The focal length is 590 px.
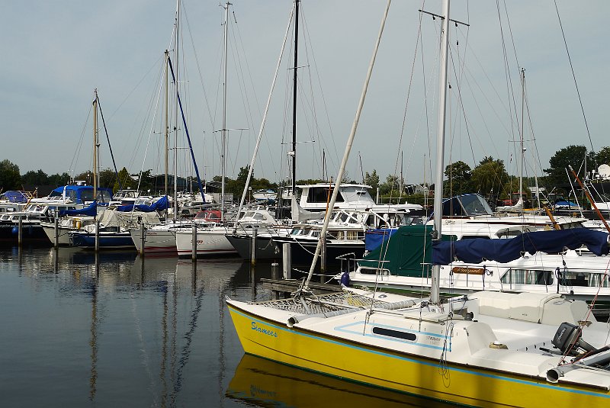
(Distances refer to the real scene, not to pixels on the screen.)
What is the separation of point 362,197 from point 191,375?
27.2 metres

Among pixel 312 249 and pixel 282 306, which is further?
pixel 312 249

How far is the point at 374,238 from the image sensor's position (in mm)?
23688

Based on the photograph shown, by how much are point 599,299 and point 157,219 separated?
32.8 metres

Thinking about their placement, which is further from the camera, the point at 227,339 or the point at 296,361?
the point at 227,339

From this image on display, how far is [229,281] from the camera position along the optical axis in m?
26.6

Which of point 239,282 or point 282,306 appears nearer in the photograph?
point 282,306

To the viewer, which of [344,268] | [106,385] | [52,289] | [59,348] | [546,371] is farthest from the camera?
[344,268]

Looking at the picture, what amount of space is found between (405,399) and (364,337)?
138 cm

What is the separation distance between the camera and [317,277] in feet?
88.7

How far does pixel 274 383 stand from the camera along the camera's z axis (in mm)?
12547

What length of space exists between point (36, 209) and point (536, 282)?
40.1 metres

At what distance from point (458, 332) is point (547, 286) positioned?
26.3 ft

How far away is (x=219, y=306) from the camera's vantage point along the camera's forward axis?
20.8 meters

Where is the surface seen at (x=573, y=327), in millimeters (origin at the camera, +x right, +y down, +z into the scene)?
(4598, 2119, 10102)

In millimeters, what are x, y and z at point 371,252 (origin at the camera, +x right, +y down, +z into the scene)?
(2351, 1720, 20750)

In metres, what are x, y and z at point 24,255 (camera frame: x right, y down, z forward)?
(-17.36, 3.21, 36.47)

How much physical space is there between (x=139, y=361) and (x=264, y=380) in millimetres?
3341

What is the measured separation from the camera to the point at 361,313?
12344mm

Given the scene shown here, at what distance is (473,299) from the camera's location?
1364 centimetres

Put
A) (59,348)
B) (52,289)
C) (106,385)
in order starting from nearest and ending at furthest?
(106,385) → (59,348) → (52,289)

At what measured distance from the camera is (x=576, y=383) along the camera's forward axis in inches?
354

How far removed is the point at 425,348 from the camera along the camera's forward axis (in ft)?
35.5
